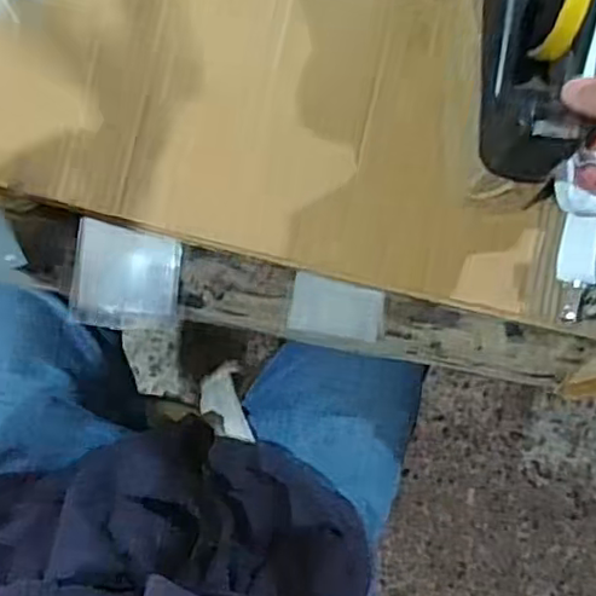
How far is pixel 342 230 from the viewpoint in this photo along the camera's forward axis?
51.6 centimetres

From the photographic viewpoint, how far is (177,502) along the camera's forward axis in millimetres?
525

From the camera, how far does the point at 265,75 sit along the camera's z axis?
524mm

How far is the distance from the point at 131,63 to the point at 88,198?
9.6cm

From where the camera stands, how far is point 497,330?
21.32 inches

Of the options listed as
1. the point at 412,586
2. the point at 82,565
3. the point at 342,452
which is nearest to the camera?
the point at 82,565

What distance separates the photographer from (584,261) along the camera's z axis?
20.70 inches

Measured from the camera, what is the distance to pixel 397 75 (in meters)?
0.54

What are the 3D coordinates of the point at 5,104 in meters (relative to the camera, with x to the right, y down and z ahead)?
(-0.192, -0.126, 0.479)

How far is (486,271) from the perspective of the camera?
54.1 centimetres

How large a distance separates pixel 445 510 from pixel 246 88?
974mm

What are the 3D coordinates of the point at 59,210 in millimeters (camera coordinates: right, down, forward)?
(-161, -58, 490)

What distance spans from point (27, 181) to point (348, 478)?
341 mm

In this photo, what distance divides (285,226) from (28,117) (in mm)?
185

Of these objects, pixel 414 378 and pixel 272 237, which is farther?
pixel 414 378

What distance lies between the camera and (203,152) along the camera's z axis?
0.51m

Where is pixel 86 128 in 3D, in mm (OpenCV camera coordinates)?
(-142, -112, 492)

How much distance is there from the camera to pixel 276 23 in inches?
20.93

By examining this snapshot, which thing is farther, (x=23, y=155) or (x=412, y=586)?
(x=412, y=586)

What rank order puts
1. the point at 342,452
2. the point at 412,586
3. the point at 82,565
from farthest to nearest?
1. the point at 412,586
2. the point at 342,452
3. the point at 82,565

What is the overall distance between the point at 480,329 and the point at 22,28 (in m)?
0.37

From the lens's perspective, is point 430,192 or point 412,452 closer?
point 430,192

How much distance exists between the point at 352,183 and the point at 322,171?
0.073 feet
